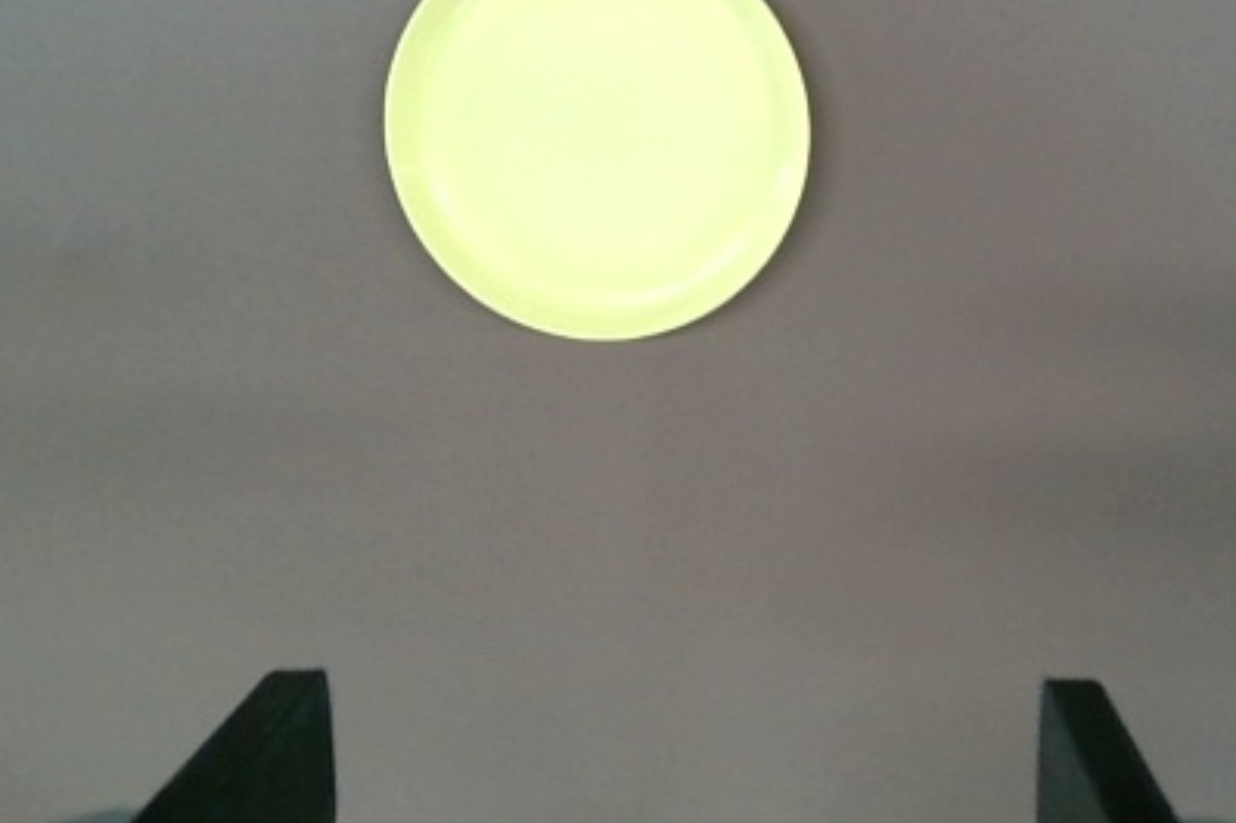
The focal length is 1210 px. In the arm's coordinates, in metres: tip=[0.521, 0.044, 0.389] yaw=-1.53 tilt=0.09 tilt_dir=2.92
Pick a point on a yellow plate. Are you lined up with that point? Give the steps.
Yellow plate: pixel (594, 97)
Going straight down, the gripper lands at: (765, 232)
Gap right in the image ~ -0.075 m
Gap up in the image ~ 0.060 m
Image right, in the arm's axes = (cos(yaw), sin(yaw)) = (cos(-1.53), sin(-1.53)) = (0.041, -0.999)
Image up, in the arm's axes = (-sin(yaw), cos(yaw)) = (0.999, 0.041)
Move = gap right * image right + gap up * image up = -0.075 * (0.041, -0.999) + 0.060 * (0.999, 0.041) = (0.057, 0.077) m
Target = tip + move = (0.521, 0.044) + (0.057, 0.077) = (0.578, 0.121) m
Distance to move = sqrt(0.057**2 + 0.077**2) = 0.096 m
Lined up (within 0.02 m)? 0.096 >= 0.02, so no
